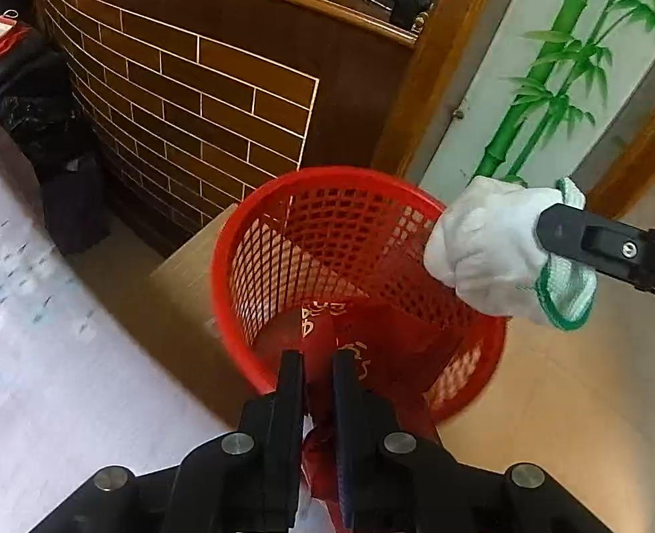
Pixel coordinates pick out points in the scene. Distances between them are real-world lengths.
The distance separating pixel (299,182) and pixel (640,344) is roughly 66.8 inches.
As for pixel (601,370) and pixel (295,444), the farther away is pixel (601,370).
Pixel (97,431) and pixel (39,4) sit about 48.2 inches from each other.
From the look of it, pixel (39,4) is 30.4 inches from the camera.
Of pixel (97,431) and pixel (504,391), the camera is closer to pixel (97,431).
Pixel (299,182) sits 11.8 inches from the camera.
